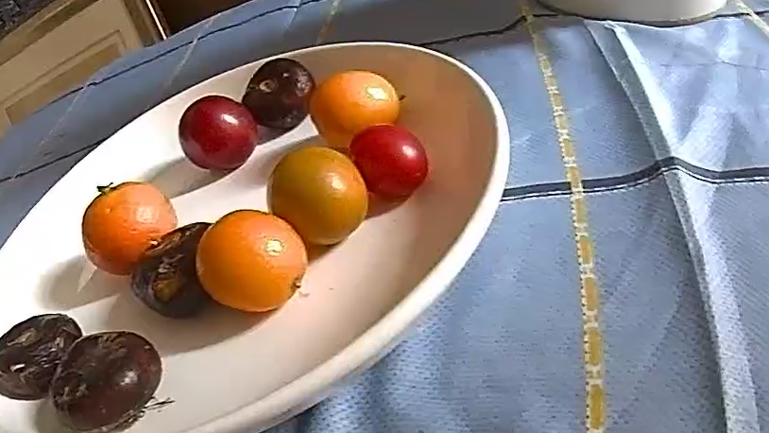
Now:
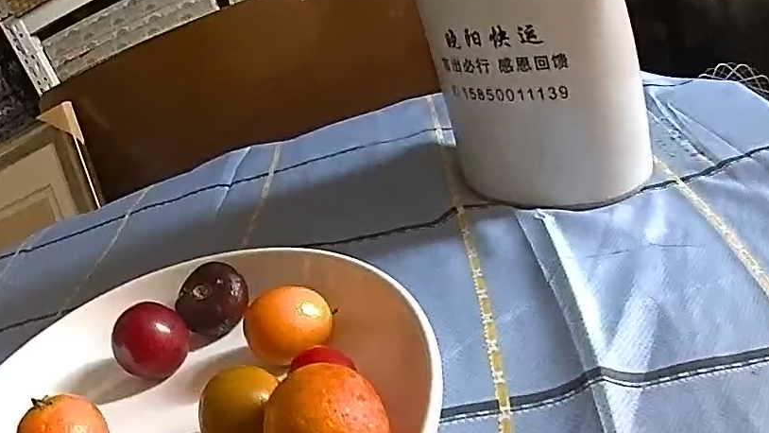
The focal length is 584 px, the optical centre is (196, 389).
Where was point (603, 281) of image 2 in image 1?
[675, 86]
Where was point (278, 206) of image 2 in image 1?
[346, 21]
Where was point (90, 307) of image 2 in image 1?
[156, 112]
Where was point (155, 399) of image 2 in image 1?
[225, 187]
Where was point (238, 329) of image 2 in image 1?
[307, 120]
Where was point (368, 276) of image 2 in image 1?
[433, 60]
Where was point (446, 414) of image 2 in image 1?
[517, 191]
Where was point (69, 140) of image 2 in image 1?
out of view
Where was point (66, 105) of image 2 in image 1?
out of view
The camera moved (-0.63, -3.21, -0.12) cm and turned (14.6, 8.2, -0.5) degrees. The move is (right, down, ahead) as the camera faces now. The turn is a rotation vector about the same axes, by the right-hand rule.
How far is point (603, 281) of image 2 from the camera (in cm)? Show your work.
Match in image 1: (675, 86)
Lens distortion: too large to triangulate
Estimated depth ≈ 22.6 cm
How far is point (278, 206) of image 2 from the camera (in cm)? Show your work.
Match in image 1: (346, 21)
Lens distortion: too large to triangulate
Estimated depth ≈ 44.7 cm
